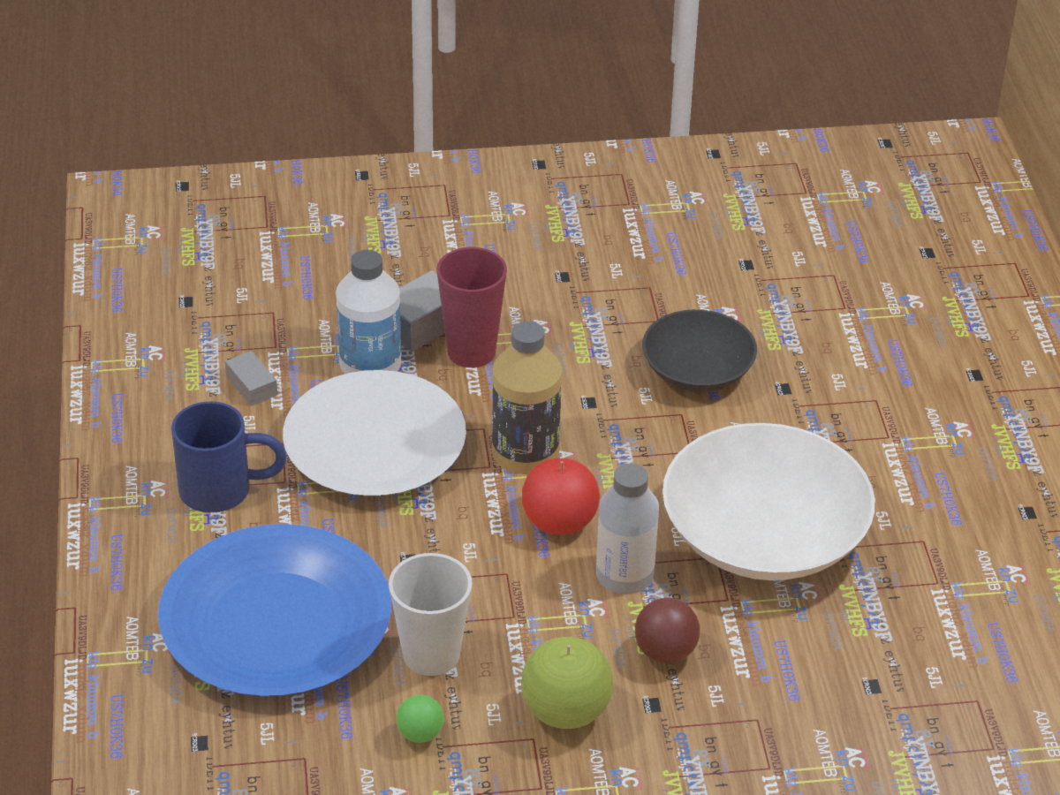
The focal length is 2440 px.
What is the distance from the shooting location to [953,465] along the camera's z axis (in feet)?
7.594

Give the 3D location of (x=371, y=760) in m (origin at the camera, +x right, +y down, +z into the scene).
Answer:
(-0.132, 0.303, 2.039)

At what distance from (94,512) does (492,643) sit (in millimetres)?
399

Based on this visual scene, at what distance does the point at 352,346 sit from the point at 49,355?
1170 millimetres

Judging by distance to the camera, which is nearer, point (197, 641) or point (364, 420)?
point (197, 641)

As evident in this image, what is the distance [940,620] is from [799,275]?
486 millimetres

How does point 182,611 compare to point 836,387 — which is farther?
point 836,387

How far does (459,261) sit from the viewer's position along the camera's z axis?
2.379 metres

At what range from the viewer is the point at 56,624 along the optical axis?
2.146 meters

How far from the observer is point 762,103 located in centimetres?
389.1

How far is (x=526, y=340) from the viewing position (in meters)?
2.210

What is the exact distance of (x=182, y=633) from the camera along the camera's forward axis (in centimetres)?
212.1

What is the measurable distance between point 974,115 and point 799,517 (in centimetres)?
177.7

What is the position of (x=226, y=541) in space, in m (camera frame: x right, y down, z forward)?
(-0.273, 0.130, 2.196)

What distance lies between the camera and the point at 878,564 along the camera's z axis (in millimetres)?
2216

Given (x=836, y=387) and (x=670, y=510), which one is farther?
(x=836, y=387)

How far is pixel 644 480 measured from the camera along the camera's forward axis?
2.116 m
